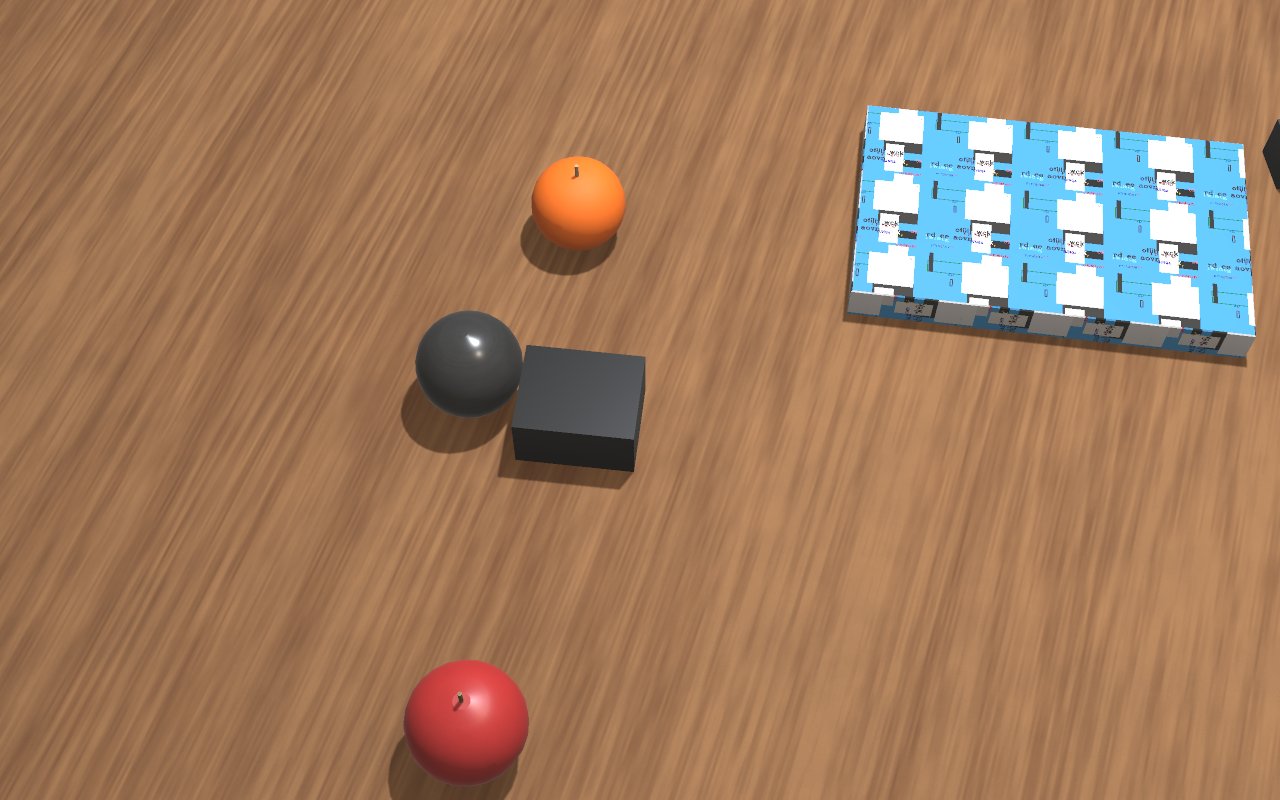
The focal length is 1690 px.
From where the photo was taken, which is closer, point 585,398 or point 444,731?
point 444,731

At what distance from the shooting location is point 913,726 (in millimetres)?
958

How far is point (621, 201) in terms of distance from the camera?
110.9 cm

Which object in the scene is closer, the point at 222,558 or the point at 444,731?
the point at 444,731

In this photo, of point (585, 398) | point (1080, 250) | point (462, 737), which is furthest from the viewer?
point (1080, 250)

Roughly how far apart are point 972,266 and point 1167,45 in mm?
279

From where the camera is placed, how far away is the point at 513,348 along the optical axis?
3.390ft

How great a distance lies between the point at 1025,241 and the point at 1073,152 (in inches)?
3.41

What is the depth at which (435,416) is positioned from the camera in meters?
1.067

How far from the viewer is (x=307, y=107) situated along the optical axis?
1.204 meters

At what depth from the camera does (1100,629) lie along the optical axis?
0.989 metres

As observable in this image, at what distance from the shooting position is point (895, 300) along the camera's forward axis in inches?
42.84

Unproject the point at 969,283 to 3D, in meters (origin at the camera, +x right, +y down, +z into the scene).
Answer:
(0.213, -0.075, 1.089)

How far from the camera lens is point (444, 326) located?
1.027 meters

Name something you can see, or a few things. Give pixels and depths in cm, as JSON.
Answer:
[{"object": "block", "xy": [579, 408], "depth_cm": 102.3}, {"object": "ball", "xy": [469, 364], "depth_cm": 101.5}]

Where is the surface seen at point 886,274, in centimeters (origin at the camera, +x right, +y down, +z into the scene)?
(16.0, -8.1, 109.3)

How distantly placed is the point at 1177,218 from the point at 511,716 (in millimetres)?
557

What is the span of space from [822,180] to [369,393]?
34.6cm
